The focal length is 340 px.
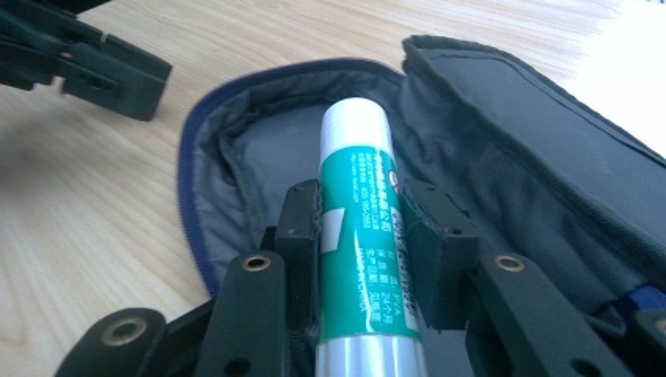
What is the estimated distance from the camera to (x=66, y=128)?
238 millimetres

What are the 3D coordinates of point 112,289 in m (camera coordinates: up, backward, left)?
(-0.049, -0.162, 0.105)

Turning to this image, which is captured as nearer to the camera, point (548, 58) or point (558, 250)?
point (558, 250)

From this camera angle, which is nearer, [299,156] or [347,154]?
[347,154]

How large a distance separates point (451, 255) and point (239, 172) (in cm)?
13.4

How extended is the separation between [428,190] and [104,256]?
16.7 centimetres

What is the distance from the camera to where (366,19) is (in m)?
0.32

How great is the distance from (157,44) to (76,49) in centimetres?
17.6

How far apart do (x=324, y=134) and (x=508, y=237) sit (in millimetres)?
96

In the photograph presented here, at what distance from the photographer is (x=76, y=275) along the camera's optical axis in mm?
167

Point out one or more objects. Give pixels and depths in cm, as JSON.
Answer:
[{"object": "open pouch", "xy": [504, 157], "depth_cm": 15.7}, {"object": "glue stick", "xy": [362, 236], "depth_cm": 8.5}]

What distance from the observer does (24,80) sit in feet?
0.48

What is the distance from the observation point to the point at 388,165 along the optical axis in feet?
0.35

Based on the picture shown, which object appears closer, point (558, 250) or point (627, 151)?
point (558, 250)

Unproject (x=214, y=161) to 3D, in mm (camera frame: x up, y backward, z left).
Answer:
(14, -181, 63)

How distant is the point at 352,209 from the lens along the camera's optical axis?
0.297ft

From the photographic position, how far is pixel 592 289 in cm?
12.3

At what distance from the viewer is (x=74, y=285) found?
0.16 m
